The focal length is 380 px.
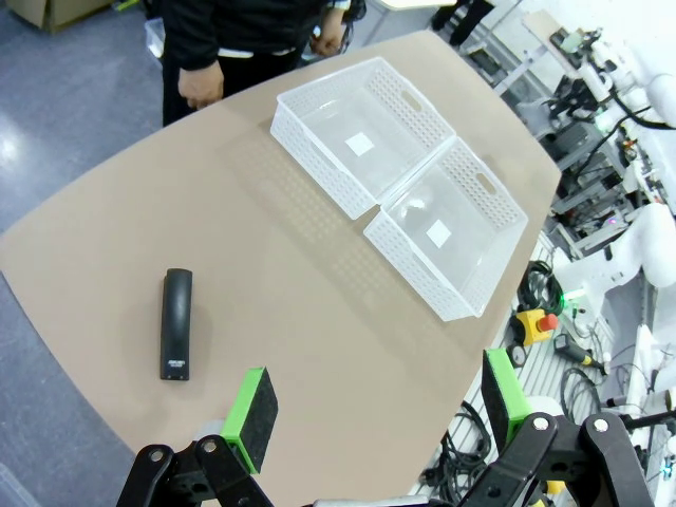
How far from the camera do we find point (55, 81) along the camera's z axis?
1345mm

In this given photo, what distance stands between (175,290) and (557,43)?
2.30 metres

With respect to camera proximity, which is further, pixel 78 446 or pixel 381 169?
pixel 78 446

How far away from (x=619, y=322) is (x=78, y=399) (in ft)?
11.27

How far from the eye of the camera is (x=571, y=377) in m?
0.89

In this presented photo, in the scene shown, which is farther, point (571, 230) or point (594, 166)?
point (571, 230)

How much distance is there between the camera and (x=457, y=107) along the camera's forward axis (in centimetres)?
86.4

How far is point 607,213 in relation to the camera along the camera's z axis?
2174 millimetres

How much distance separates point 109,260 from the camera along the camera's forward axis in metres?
0.39

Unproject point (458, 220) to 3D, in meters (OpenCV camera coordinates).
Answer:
(0.224, -0.073, 0.690)

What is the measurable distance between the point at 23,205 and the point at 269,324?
4.473 ft

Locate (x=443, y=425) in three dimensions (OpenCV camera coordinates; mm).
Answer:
(153, 243, 512)

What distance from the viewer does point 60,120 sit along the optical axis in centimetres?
131.0

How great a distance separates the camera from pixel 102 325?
14.39 inches

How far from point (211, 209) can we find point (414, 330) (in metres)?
0.33

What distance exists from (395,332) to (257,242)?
23.0 centimetres

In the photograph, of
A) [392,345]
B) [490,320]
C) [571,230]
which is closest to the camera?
[392,345]

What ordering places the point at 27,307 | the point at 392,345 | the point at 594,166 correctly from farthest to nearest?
the point at 594,166
the point at 392,345
the point at 27,307

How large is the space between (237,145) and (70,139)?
4.334 feet

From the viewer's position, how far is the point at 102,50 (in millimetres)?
1520

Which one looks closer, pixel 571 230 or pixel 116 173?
pixel 116 173

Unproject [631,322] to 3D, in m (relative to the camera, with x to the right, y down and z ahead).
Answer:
(2.492, 0.540, 2.564)

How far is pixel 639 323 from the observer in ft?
8.66
